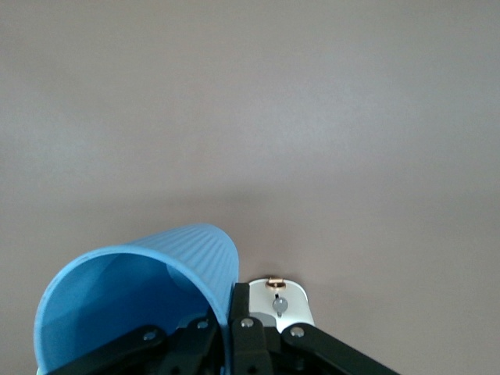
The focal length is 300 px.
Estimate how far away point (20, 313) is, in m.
0.65
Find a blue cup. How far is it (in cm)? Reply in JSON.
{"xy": [162, 279], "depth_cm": 21.5}
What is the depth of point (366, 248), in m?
0.60
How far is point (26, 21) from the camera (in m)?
0.57
